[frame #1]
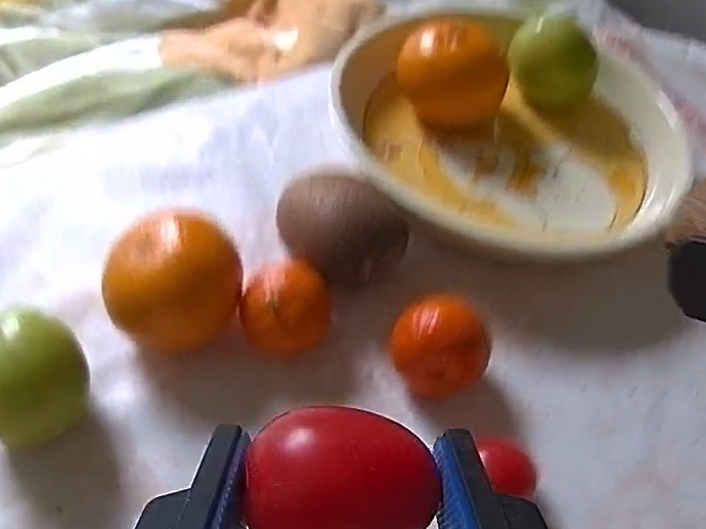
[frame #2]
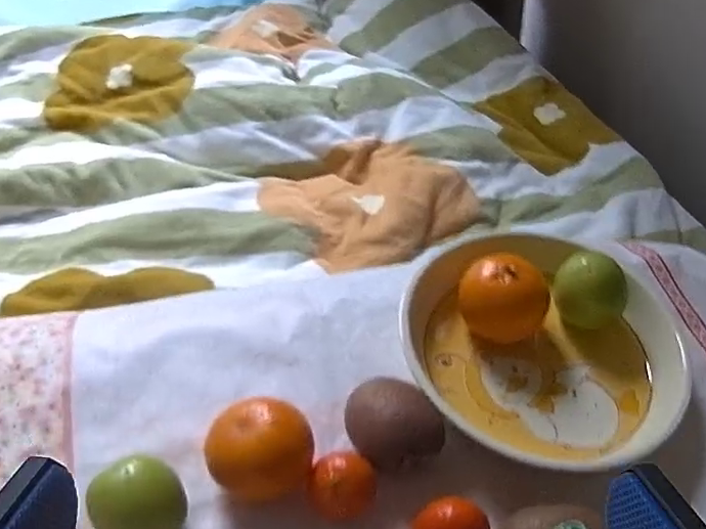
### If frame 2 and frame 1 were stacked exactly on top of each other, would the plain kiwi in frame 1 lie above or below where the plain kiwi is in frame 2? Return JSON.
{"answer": "above"}

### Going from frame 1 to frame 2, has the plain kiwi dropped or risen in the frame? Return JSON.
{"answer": "dropped"}

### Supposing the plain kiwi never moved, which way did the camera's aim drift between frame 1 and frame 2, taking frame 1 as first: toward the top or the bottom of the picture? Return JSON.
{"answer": "the top"}

